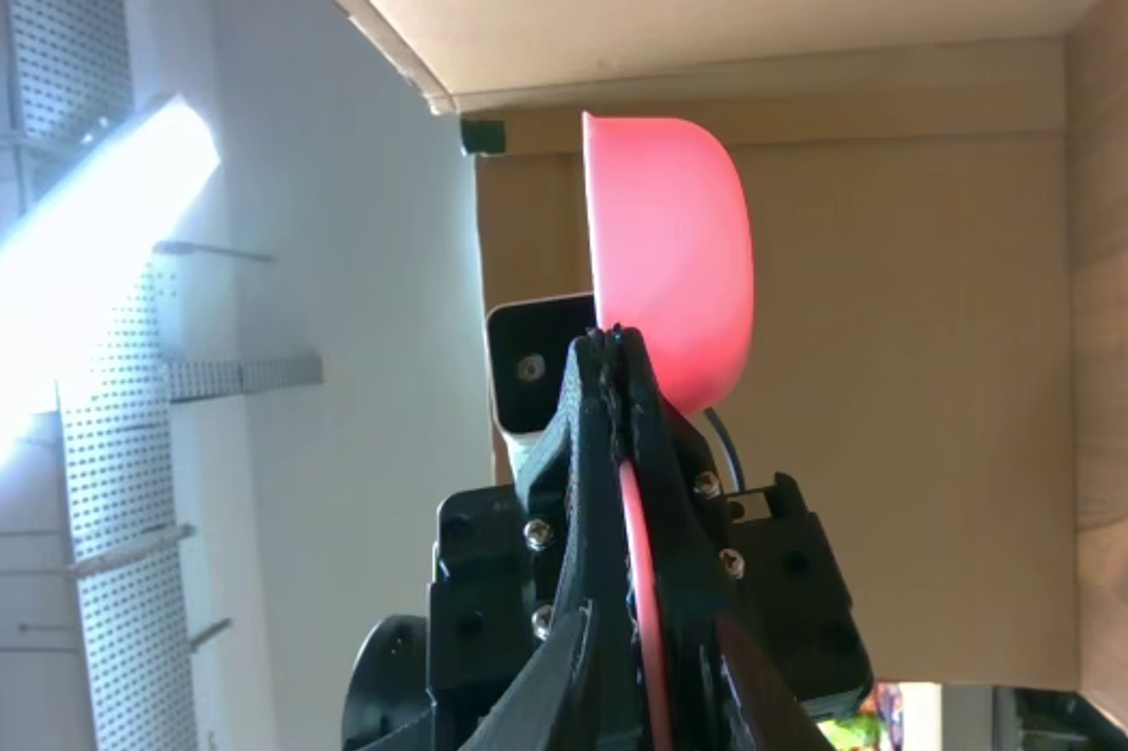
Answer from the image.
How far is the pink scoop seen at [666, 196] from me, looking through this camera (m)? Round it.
0.14 meters
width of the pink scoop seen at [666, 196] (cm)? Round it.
3 centimeters
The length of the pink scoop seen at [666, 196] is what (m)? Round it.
0.06 meters
